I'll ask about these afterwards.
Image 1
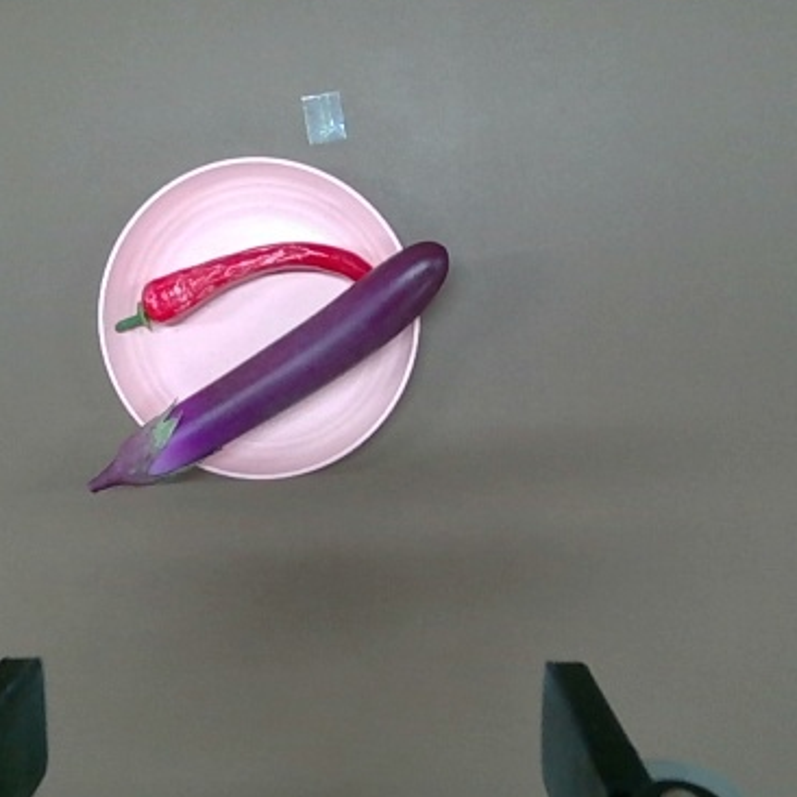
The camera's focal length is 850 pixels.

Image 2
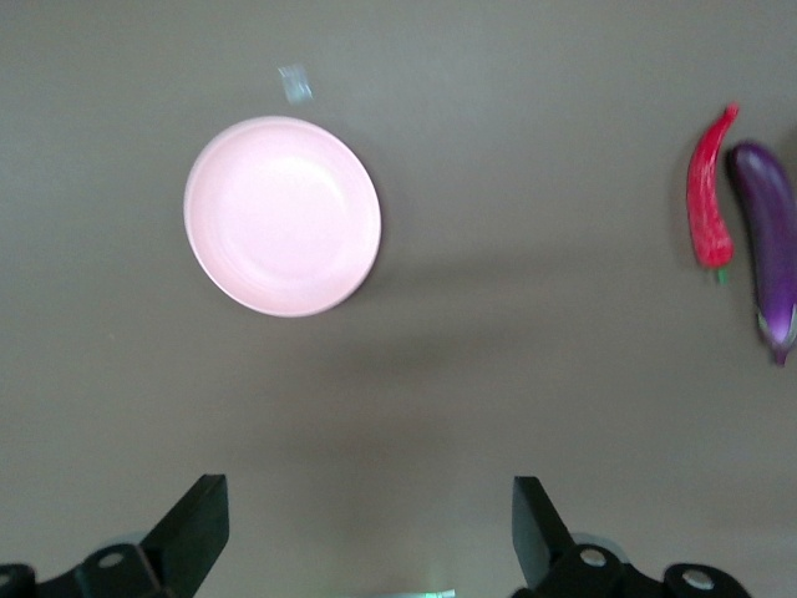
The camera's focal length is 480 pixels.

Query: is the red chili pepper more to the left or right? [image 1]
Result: left
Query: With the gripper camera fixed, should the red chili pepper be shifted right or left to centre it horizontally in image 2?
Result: left
